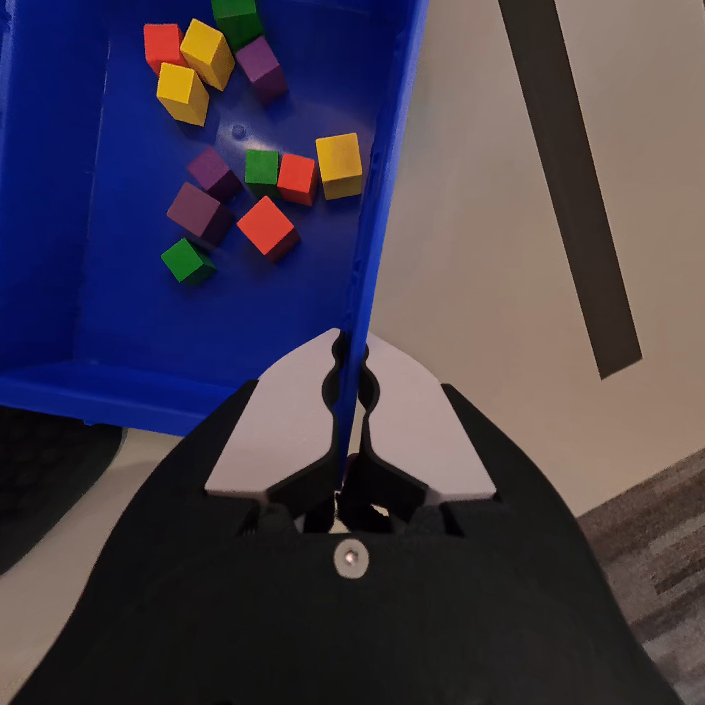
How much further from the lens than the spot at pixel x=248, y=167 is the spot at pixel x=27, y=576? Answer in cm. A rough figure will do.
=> Approximately 4 cm.
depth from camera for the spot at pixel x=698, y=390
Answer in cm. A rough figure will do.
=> Approximately 29 cm.
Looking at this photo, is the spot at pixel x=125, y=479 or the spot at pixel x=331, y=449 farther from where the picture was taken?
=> The spot at pixel x=125, y=479.
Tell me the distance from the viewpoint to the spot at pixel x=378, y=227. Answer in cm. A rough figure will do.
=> Approximately 12 cm.
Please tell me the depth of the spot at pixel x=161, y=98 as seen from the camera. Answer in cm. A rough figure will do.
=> Approximately 18 cm.
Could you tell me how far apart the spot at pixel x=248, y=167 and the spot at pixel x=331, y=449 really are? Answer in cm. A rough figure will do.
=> Approximately 18 cm.
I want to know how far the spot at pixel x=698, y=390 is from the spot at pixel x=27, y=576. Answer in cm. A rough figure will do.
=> Approximately 60 cm.
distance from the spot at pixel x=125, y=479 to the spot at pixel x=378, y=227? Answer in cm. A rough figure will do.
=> Approximately 25 cm.
